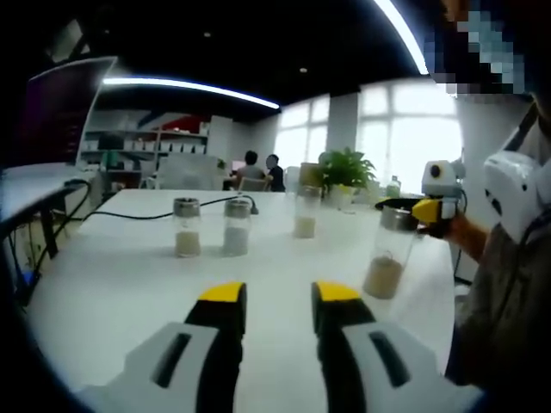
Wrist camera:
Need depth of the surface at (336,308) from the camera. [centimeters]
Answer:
7.4 centimeters.
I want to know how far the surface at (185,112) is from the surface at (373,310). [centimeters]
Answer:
552.6 centimeters.
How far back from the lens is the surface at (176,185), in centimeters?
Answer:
134.2 centimeters.
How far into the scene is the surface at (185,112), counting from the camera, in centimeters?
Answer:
411.5 centimeters.
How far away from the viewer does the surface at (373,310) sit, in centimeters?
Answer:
17.8 centimeters.
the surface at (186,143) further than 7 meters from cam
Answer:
No.
